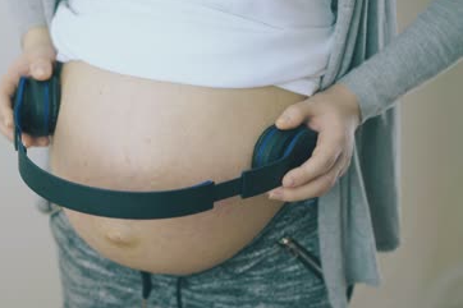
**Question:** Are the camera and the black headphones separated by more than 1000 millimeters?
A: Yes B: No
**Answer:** B: No

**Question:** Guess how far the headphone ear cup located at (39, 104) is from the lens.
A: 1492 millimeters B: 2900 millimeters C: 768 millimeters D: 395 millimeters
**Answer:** C: 768 millimeters

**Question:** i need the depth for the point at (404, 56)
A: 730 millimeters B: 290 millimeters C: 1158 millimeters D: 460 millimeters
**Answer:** A: 730 millimeters

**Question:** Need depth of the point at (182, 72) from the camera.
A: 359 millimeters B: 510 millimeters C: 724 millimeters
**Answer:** C: 724 millimeters

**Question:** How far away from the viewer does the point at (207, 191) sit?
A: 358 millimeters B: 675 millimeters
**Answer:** B: 675 millimeters

